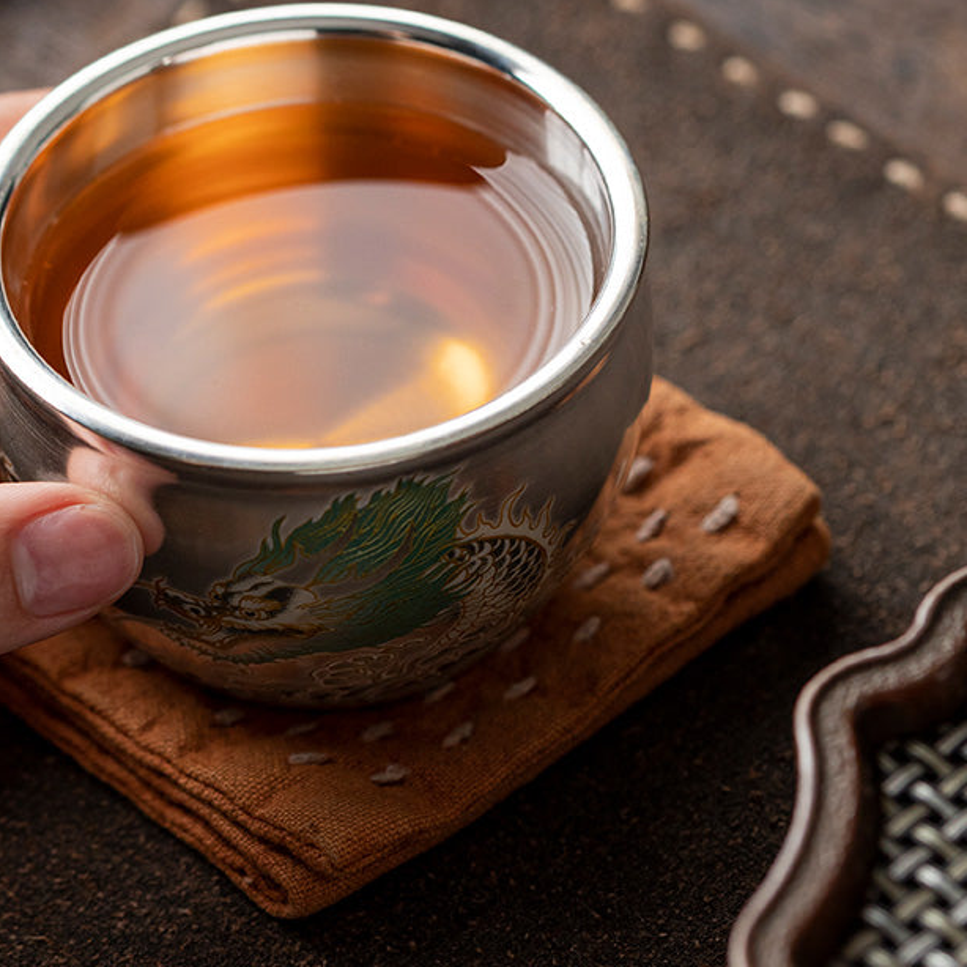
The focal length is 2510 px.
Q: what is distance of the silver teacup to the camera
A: about 241 mm
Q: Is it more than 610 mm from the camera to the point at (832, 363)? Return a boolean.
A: false
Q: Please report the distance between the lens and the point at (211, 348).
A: about 282 mm
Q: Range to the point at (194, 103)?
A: about 288 mm
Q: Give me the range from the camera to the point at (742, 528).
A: about 289 mm
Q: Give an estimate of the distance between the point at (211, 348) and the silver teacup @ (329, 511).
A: about 46 mm
